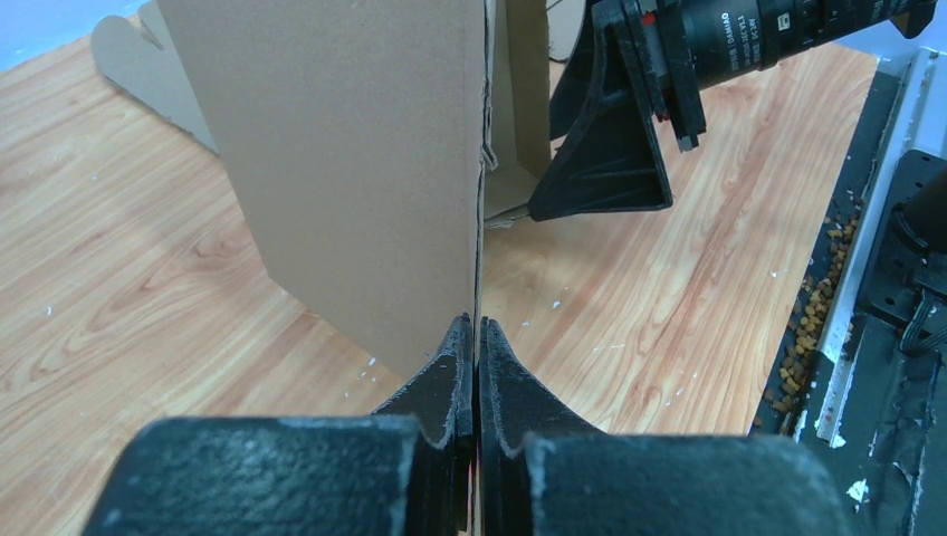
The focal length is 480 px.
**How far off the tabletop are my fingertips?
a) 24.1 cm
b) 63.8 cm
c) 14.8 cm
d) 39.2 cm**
c) 14.8 cm

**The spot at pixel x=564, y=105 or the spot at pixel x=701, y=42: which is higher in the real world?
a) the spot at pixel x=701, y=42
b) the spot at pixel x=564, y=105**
a) the spot at pixel x=701, y=42

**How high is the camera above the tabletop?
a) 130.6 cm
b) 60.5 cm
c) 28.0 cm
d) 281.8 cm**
c) 28.0 cm

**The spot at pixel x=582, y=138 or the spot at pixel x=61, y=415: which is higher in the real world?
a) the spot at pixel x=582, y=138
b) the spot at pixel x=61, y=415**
a) the spot at pixel x=582, y=138

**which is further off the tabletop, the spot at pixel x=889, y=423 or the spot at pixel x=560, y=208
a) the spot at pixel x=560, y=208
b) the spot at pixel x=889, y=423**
a) the spot at pixel x=560, y=208

